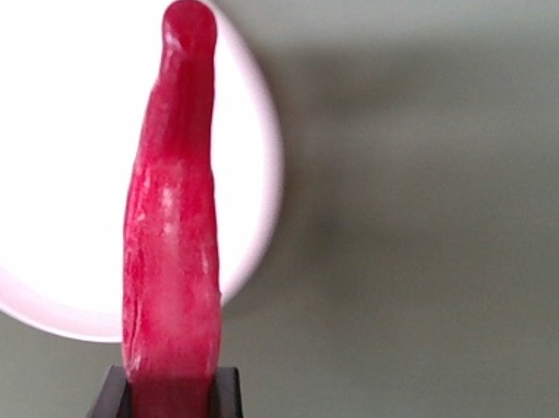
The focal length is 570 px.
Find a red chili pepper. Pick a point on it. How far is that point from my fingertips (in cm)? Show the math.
Where the fingertips would meet: at (170, 400), depth ≈ 16.4 cm
Red chili pepper: at (170, 253), depth ≈ 13.7 cm
Ahead = object depth - fingertip depth = 13.7 - 16.4 = -2.7 cm
Right of the fingertips ≈ 0.2 cm
Down from the fingertips ≈ -4.6 cm
Distance = √(ahead² + right² + down²) = √((-2.7)² + 0.2² + (-4.6)²) = 5.3 cm
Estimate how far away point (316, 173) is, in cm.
27.1
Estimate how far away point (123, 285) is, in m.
0.145
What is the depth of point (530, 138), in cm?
24.2
